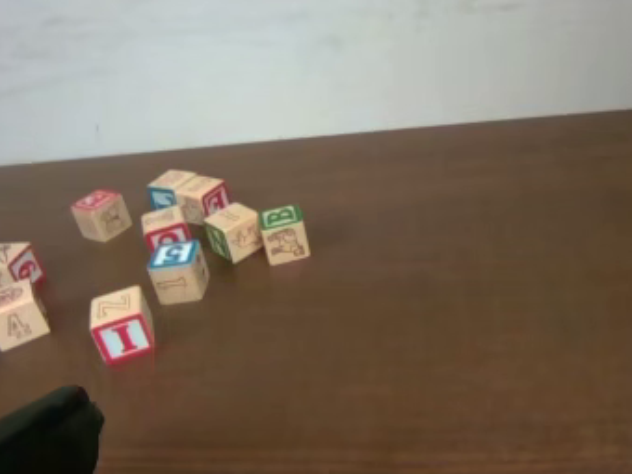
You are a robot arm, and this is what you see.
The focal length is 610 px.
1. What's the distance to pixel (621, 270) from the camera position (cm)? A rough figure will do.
~37 cm
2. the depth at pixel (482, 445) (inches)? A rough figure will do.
~11 in
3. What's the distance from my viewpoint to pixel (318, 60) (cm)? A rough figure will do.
~59 cm
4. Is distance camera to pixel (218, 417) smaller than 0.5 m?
yes
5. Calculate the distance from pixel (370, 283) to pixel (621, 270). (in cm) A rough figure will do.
~16 cm
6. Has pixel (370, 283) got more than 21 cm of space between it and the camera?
yes
